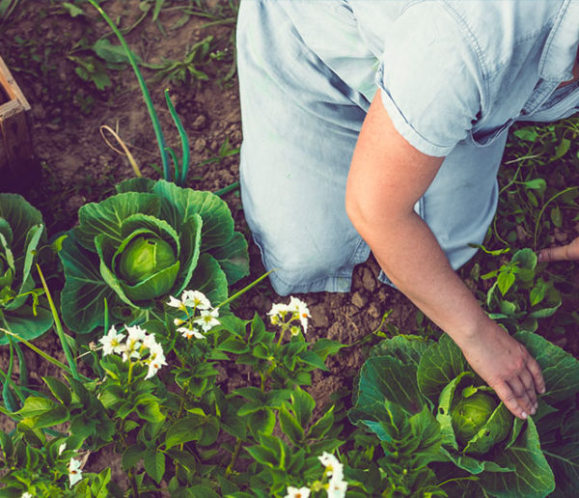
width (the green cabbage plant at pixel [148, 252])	1.1 ft
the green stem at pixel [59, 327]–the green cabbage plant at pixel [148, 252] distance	0.8 ft
